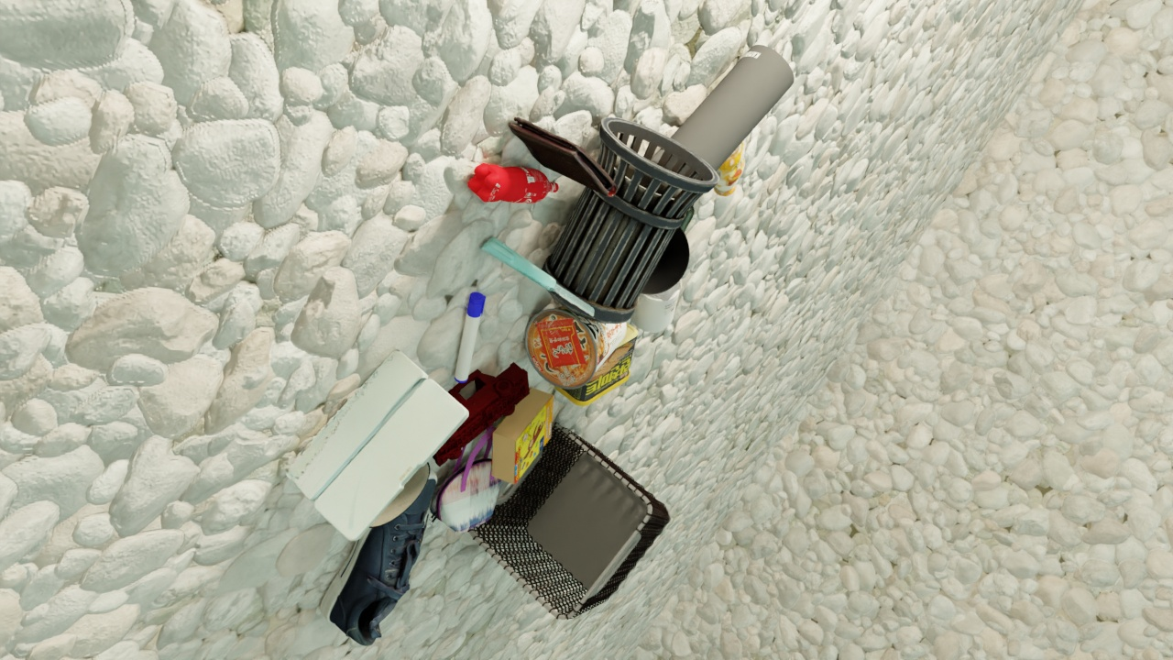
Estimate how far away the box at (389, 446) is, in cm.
97.5
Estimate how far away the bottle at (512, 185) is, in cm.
98.0
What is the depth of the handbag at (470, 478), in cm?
130.7
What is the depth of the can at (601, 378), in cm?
138.1
